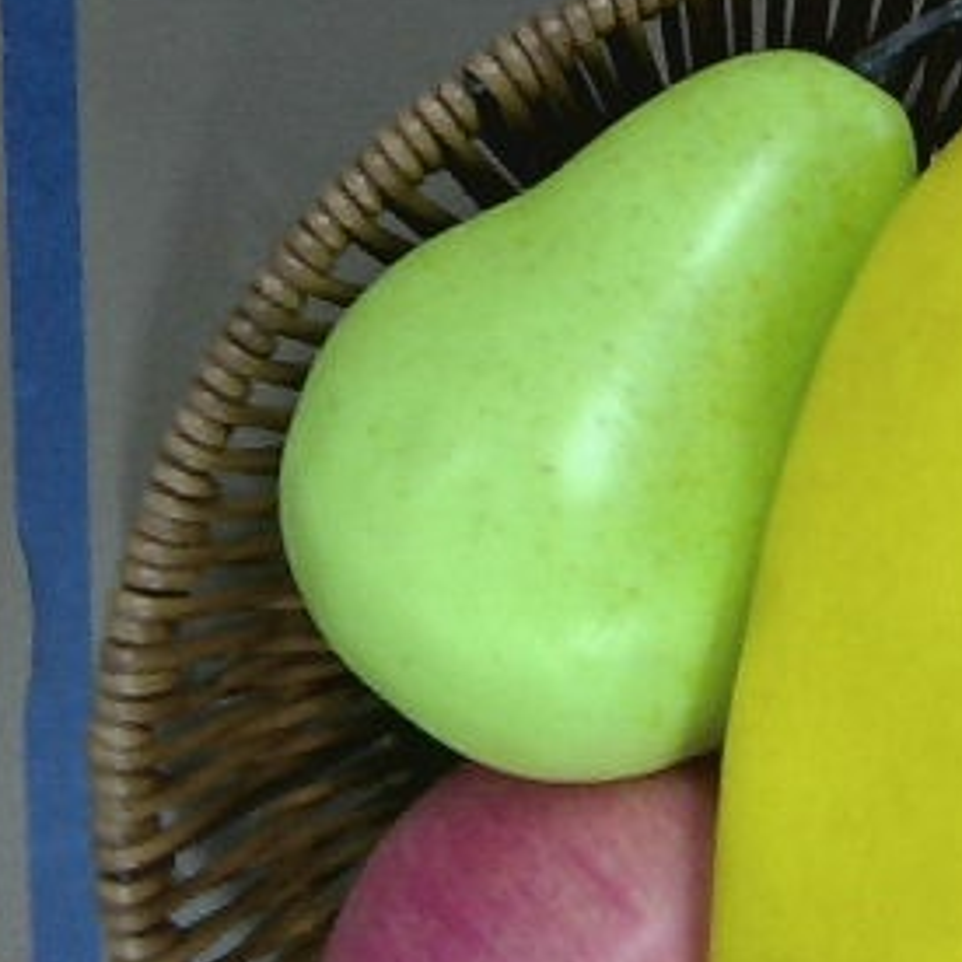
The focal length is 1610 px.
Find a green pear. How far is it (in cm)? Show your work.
Location: (547, 411)
Opposite edges: (449, 743), (675, 85)
Size in the image = √((675 − 449)² + (743 − 85)²) = 696 px
True size ≈ 7.9 cm
Depth = focal length × true size ÷ size in the image = 1610 × 7.9 ÷ 696 = 18.3 cm
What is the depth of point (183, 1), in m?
0.231
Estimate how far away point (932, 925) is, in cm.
14.8
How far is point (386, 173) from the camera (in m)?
0.199
